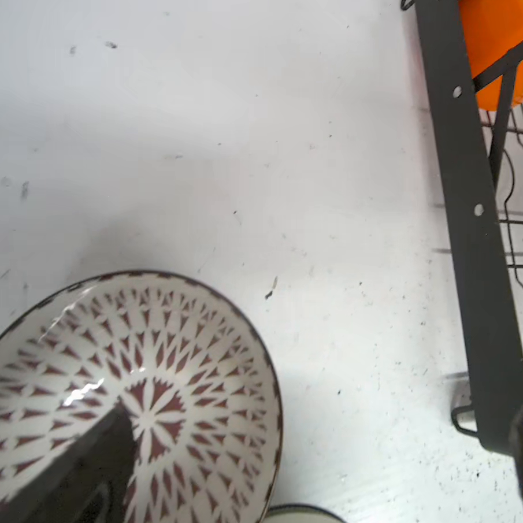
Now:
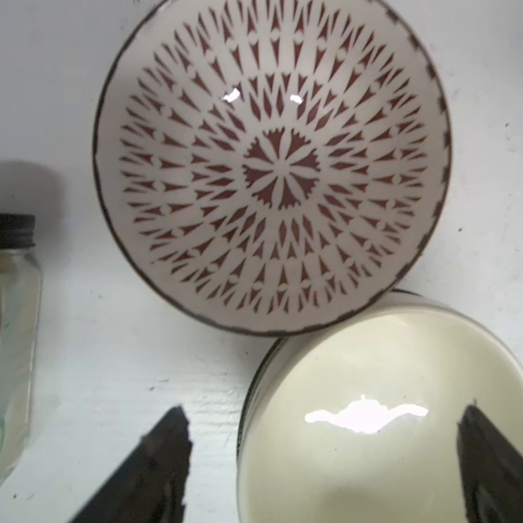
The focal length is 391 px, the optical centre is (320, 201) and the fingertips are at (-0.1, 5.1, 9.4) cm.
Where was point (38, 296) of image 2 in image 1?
out of view
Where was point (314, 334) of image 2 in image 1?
out of view
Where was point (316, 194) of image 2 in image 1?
[184, 436]
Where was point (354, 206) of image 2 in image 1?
[219, 442]
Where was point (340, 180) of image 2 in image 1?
[204, 416]
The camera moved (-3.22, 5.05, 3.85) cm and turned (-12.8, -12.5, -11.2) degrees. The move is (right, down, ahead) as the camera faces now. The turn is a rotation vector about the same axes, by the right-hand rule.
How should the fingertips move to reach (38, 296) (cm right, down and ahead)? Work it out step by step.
In image 1: out of view, so can't triangulate
Depth ≈ 17.9 cm
Right of the camera ≈ -13.0 cm
Down from the camera ≈ 4.1 cm
Offset = (right, down, depth) − fingertips = (-13.0, 4.1, 17.9) − (-0.1, 5.1, 9.4) = (-12.9, -1.0, 8.5) cm
Would closing now pinch that exact spot? no
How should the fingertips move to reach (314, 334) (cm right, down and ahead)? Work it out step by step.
In image 1: out of view, so can't triangulate
Depth ≈ 13.8 cm
Right of the camera ≈ -0.2 cm
Down from the camera ≈ 4.4 cm
Offset = (right, down, depth) − fingertips = (-0.2, 4.4, 13.8) − (-0.1, 5.1, 9.4) = (-0.1, -0.7, 4.4) cm
Would closing now pinch that exact spot? no
